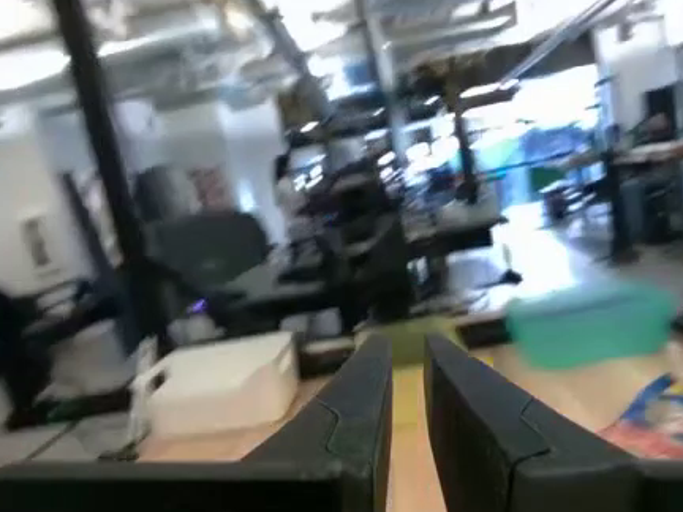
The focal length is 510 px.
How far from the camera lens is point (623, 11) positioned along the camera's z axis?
13.841ft

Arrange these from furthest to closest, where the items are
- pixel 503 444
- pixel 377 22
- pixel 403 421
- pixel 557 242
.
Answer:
pixel 557 242
pixel 377 22
pixel 403 421
pixel 503 444

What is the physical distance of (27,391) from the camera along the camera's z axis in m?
0.86

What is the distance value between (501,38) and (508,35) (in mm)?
60

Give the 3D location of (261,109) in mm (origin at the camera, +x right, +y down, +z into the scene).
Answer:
(-686, -1264, 4496)

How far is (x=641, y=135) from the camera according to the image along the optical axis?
424.2 cm

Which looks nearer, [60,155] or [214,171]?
[60,155]

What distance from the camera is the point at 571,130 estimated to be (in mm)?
4498

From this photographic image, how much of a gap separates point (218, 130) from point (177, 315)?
12.835 feet

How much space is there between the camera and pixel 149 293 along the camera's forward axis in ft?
2.55

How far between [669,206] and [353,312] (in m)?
4.03

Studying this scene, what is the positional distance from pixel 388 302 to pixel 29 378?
2.005 feet

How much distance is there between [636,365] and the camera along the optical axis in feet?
1.90

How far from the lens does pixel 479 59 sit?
4.53 meters

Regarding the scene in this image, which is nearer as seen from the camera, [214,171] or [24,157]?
[24,157]

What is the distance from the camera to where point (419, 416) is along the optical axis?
21.98 inches

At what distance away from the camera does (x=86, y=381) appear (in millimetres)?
897

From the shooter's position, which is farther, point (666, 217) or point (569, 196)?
point (569, 196)

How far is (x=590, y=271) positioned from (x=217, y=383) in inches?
145.47

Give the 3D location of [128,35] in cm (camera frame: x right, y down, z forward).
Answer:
(-164.5, -171.0, 406.4)

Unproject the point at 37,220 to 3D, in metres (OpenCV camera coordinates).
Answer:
(-2.255, -0.262, 3.892)

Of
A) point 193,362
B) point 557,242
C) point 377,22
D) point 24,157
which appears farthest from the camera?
point 557,242

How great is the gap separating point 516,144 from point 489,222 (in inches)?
151.90
